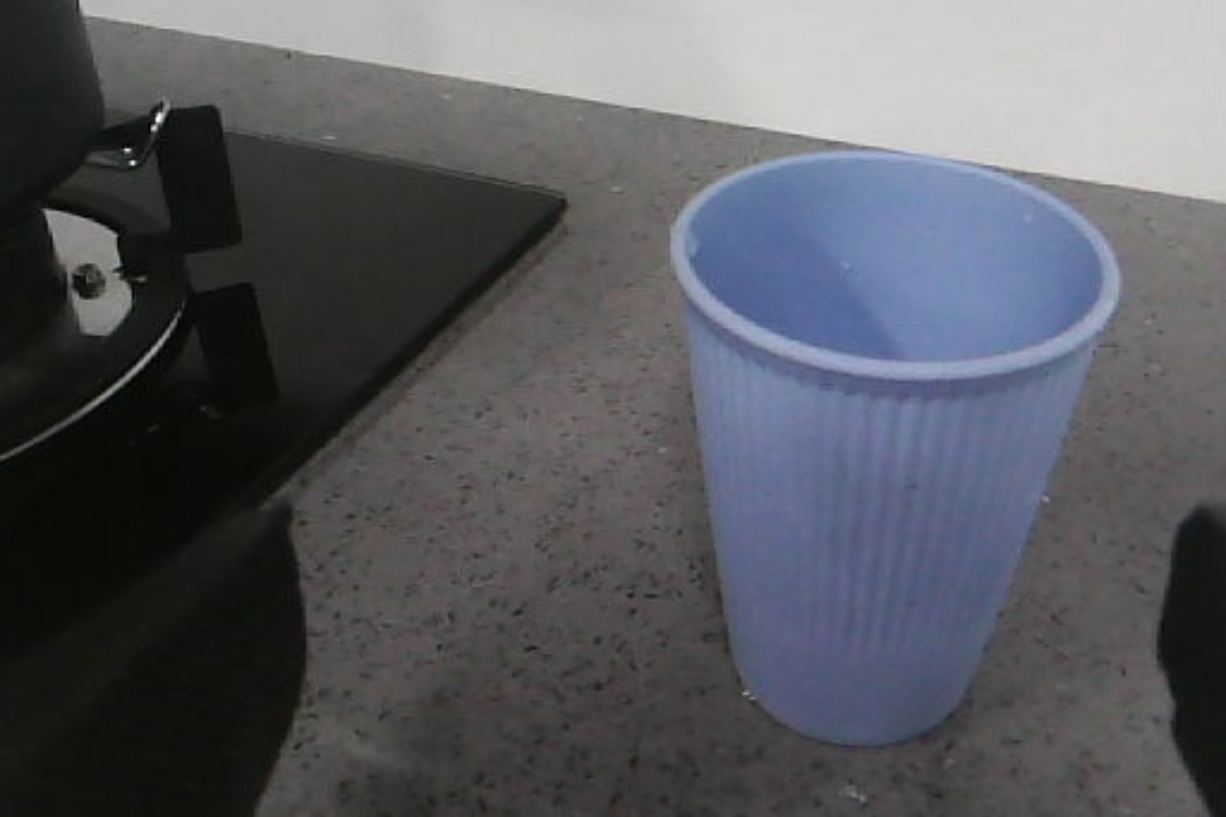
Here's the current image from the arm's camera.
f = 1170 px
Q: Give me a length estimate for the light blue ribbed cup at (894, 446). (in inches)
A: Roughly 4.6 inches.
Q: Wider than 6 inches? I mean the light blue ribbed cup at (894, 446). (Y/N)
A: N.
